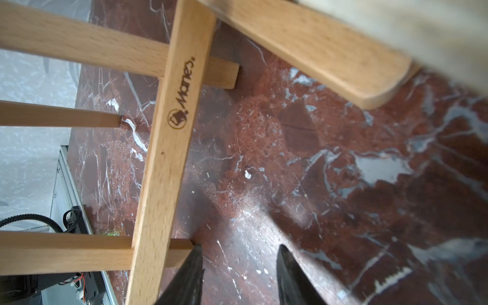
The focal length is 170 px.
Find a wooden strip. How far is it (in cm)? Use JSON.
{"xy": [178, 92], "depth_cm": 9.9}
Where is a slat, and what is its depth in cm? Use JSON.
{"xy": [361, 69], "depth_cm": 6.4}
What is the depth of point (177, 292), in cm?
6.3
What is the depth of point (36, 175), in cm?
49.1
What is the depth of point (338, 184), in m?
0.097
